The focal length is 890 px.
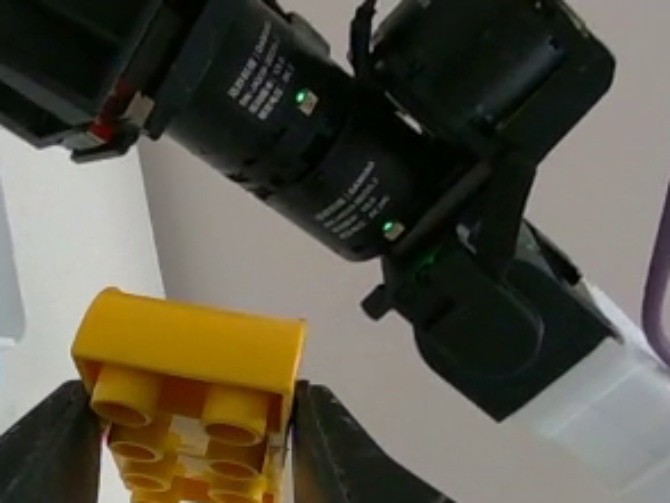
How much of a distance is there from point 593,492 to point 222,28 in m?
0.673

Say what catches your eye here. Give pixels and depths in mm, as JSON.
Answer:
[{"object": "yellow brick", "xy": [190, 406], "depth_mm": 132}]

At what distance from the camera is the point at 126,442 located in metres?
0.138

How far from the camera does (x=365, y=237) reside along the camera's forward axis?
13.17 inches

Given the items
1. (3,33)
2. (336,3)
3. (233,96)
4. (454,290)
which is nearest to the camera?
(3,33)

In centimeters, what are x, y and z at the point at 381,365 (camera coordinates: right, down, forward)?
(4.3, 11.0, 85.9)

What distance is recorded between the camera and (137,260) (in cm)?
80.2

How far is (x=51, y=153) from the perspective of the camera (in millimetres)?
656

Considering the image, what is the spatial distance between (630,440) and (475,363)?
0.088 meters

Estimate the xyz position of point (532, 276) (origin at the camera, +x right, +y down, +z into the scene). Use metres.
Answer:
(0.070, 0.010, 0.331)

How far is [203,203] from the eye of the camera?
90.2 cm

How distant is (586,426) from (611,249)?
0.516m

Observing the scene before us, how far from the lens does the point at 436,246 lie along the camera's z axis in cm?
32.4

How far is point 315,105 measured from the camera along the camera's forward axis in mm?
306

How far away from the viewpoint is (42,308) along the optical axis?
576mm

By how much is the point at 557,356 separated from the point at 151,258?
56.4cm

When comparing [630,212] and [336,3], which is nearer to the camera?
[630,212]

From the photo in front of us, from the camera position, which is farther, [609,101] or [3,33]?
[609,101]
